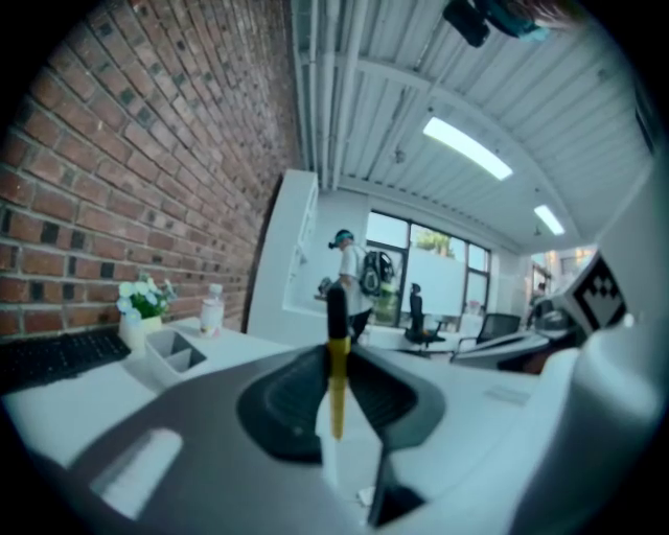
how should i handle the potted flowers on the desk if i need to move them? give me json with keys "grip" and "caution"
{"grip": "hold the pot around its sides, not the flowers", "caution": "keep it upright and don't crush the petals"}
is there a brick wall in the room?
yes, there's a brick wall on the left.
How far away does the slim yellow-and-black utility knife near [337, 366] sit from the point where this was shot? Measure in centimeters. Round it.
10 cm.
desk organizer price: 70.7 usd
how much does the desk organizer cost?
70.7 usd
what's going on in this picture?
it's a fisheye view of a bright office, with a yellow and black tool standing up near the gripper, a white desk with flowers and a bottle beside a brick wall, and a person with a backpack in the background.
